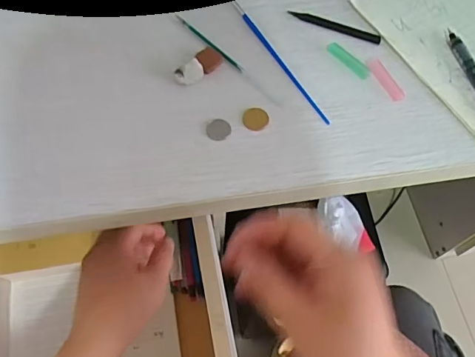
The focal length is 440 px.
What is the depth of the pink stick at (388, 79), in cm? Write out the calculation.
Edges: (370, 59), (401, 100)
Real span across the view ≈ 4.2 cm
Span in pixels = sqrt((401 - 370)^2 + (100 - 59)^2) = 51 px
Distance = focal length * real span / span in pixels = 440 * 4.2 / 51 = 36.2 cm
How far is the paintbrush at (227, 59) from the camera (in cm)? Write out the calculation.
Edges: (177, 13), (280, 105)
Real span across the view ≈ 11.3 cm
Span in pixels = sqrt((280 - 177)^2 + (105 - 13)^2) = 138 px
Distance = focal length * real span / span in pixels = 440 * 11.3 / 138 = 36.0 cm
